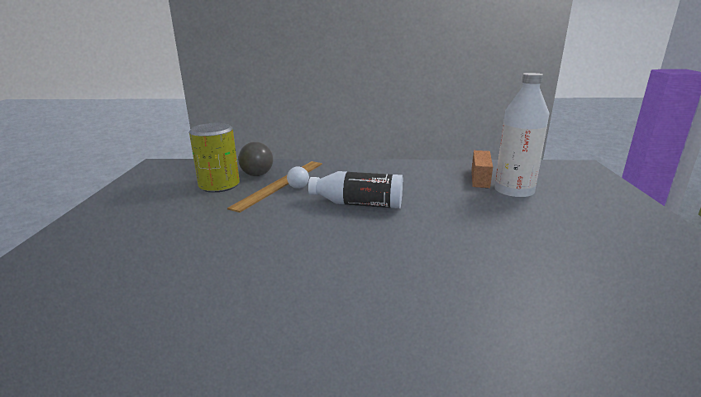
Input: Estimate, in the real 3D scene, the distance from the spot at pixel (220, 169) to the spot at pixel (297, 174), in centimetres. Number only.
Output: 13
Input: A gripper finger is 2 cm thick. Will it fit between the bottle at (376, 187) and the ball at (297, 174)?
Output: Yes
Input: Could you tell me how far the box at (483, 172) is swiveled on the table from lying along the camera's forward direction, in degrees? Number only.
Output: 14
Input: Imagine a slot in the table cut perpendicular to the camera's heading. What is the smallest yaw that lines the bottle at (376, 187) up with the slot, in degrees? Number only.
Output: 11
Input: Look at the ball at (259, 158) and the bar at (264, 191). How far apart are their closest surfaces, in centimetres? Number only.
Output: 3
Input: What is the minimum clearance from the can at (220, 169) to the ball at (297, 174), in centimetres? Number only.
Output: 9
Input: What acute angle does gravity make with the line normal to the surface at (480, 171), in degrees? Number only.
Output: 90
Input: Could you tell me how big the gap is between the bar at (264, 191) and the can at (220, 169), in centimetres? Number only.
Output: 5
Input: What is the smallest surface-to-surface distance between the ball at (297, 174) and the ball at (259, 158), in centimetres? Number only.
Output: 6
